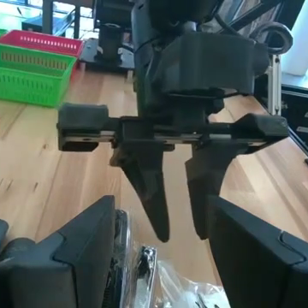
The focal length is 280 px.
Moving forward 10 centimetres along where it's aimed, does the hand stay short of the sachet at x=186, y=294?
no
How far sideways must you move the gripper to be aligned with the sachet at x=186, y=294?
right 2.8 centimetres
